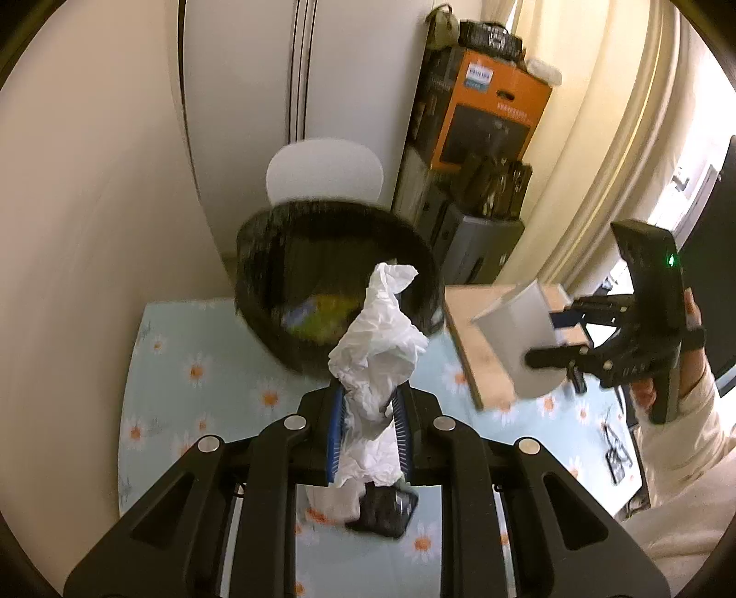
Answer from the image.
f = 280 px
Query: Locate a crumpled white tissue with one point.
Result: (376,350)
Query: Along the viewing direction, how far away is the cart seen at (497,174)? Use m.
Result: No cart in view, so I can't say.
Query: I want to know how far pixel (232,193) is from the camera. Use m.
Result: 1.190 m.
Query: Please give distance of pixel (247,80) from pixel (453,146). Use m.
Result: 0.866 m.
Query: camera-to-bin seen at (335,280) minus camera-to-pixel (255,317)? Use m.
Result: 0.216 m.
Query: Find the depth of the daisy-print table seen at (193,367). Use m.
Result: 0.386 m.
